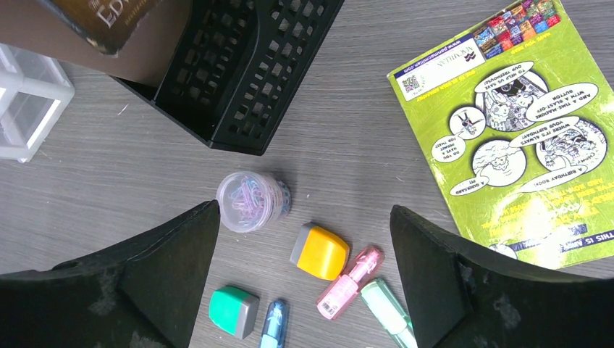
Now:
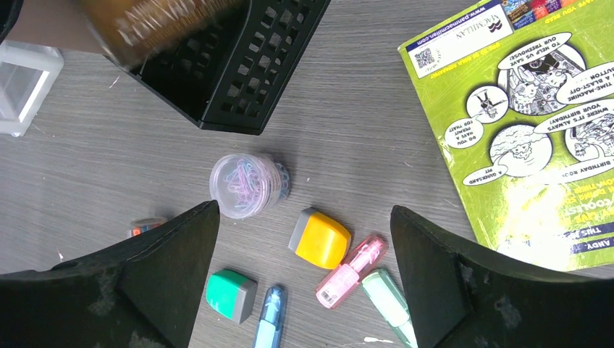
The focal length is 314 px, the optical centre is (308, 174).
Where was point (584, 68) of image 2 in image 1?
[547, 91]
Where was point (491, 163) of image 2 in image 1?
[474, 175]
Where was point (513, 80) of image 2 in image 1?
[488, 101]
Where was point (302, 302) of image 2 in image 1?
[303, 315]
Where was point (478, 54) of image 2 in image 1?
[457, 80]
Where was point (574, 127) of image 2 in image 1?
[543, 141]
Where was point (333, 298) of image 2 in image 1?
[334, 308]
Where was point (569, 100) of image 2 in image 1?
[536, 118]
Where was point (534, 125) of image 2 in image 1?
[509, 140]
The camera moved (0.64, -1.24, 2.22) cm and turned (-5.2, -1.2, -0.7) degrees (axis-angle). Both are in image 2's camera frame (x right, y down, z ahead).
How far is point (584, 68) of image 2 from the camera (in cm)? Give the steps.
In image 1: (547, 91)
Lens distortion: small
Corrected for the turn = (547, 91) rotated by (5.2, 1.2, 0.7) degrees = (566, 61)
Shift in x = 566 - 584 = -18 px
Pixels from centre = 566 - 308 = 258 px
Depth = (focal length * move right - pixels from centre * move ahead) / shift = (314 * 0.64 - 258 * 2.22) / (-18) = (200.96 - 572.76) / (-18) = -371.8 / (-18) = 20.7 cm
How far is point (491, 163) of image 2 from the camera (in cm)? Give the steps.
In image 1: (474, 175)
Lens distortion: small
Corrected for the turn = (474, 175) rotated by (5.2, 1.2, 0.7) degrees = (483, 148)
Shift in y = 148 - 163 = -15 px
Pixels from centre = 148 - 174 = -26 px
Depth = (focal length * move down - pixels from centre * move ahead) / shift = (314 * (-1.24) - (-26) * 2.22) / (-15) = (-389.36 - (-57.72)) / (-15) = -331.64 / (-15) = 22.1 cm
